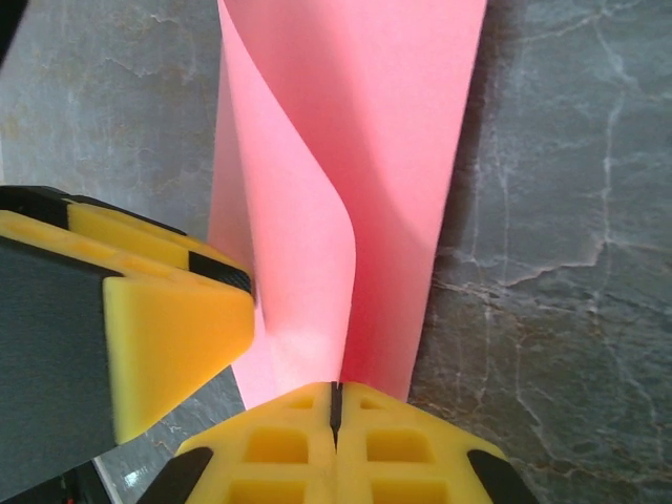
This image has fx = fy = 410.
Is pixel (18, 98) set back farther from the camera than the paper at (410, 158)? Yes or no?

yes

